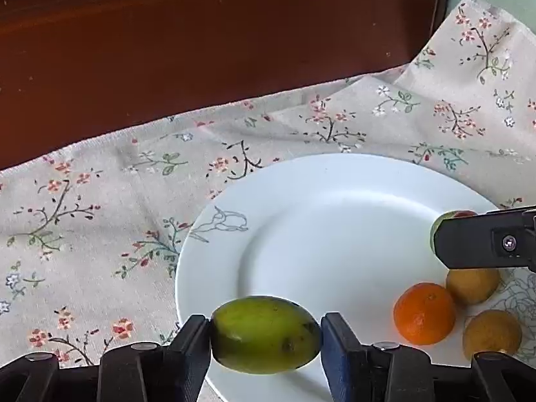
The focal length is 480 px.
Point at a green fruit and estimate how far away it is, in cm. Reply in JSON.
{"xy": [266, 335], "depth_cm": 14.1}
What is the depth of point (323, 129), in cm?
36.1
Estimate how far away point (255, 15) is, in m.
0.322
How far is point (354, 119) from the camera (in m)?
0.377
